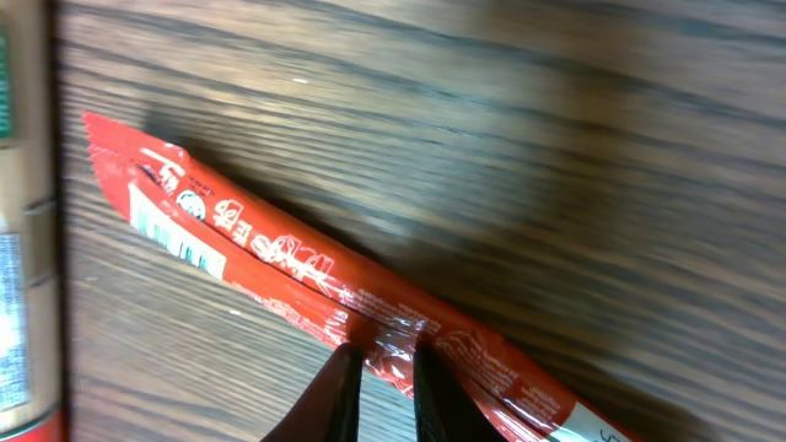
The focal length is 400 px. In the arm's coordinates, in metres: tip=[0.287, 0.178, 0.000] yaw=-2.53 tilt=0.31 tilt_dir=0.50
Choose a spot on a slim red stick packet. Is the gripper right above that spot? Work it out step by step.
Slim red stick packet: pixel (315, 283)
Spot straight below the gripper: (390, 360)
Offset right in the image: about -0.019 m
Offset up in the image: about 0.018 m
Image right, in the arm's axes = (cos(yaw), sin(yaw)) = (cos(-2.53), sin(-2.53)) = (-0.819, -0.574)
Image up, in the arm's axes = (-sin(yaw), cos(yaw)) = (0.574, -0.819)
Move = offset right * image right + offset up * image up = -0.019 * (-0.819, -0.574) + 0.018 * (0.574, -0.819) = (0.026, -0.004) m
Goal = tip + move = (0.287, 0.178) + (0.026, -0.004) = (0.313, 0.174) m
Length of the move = sqrt(0.026^2 + (-0.004)^2) = 0.026 m
Lined up (within 0.02 m)? 0.026 >= 0.02, so no
